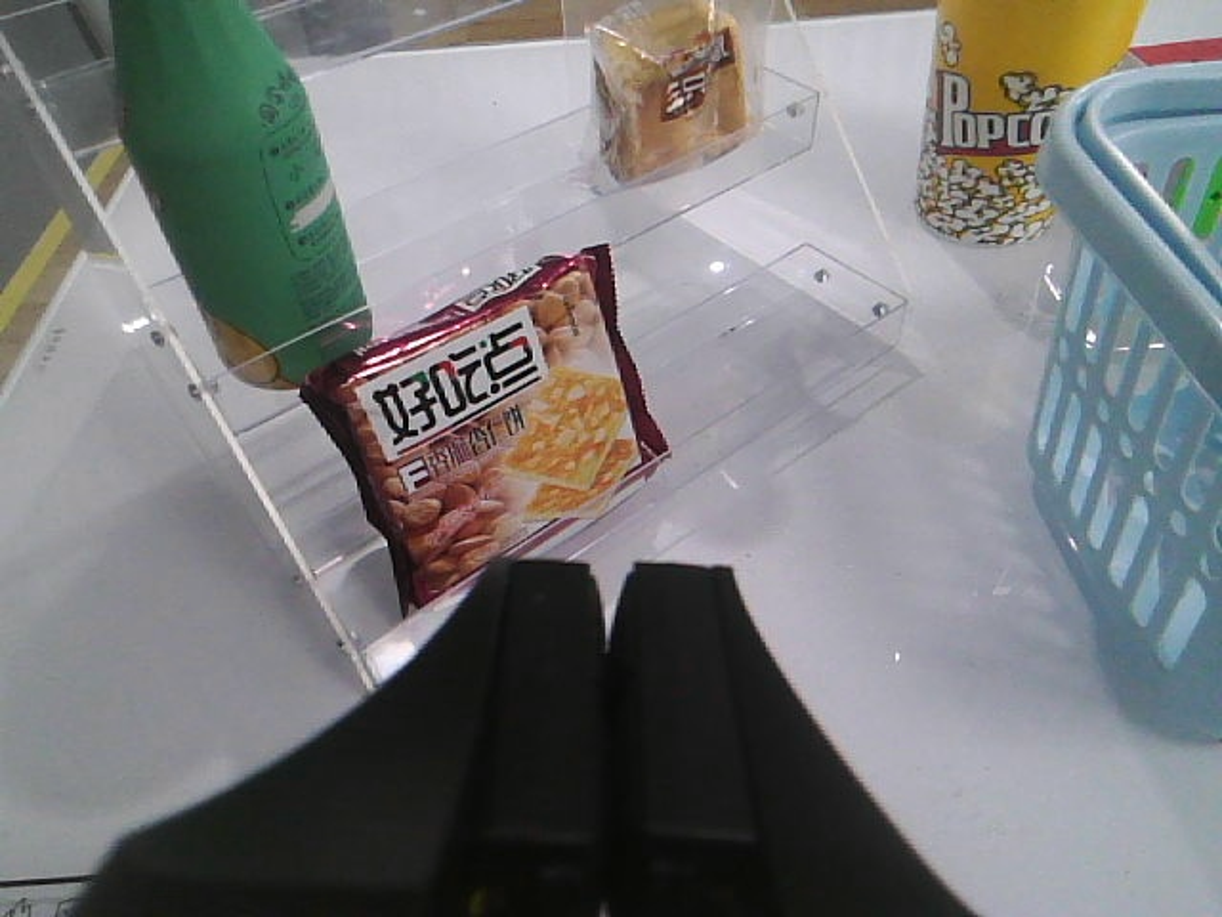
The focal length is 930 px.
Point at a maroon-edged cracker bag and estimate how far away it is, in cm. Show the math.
Position in the image: (503, 425)
Edge pixels: (362, 493), (629, 356)
Size in the image = √((629 − 362)² + (493 − 356)²) = 300 px
Actual size ≈ 13.6 cm
Distance = focal length × actual size / size in the image = 930 × 13.6 / 300 = 42.2 cm
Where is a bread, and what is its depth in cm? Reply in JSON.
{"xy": [669, 88], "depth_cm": 44.4}
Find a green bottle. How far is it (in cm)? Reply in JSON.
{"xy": [239, 182], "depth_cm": 33.0}
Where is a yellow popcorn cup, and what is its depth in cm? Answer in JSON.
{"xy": [1007, 117], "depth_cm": 53.8}
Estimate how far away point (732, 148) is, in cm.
48.5
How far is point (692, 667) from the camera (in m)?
0.092
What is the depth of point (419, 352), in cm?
37.3
